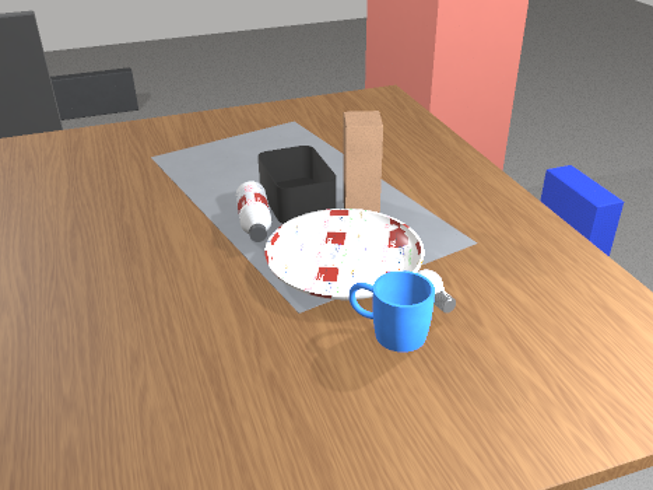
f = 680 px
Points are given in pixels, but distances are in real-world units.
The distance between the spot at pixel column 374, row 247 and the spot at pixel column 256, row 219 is 20.9cm.
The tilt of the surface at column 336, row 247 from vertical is 90°.
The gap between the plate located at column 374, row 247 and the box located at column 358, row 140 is 1.6cm.
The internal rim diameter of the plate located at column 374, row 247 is 25.4cm.
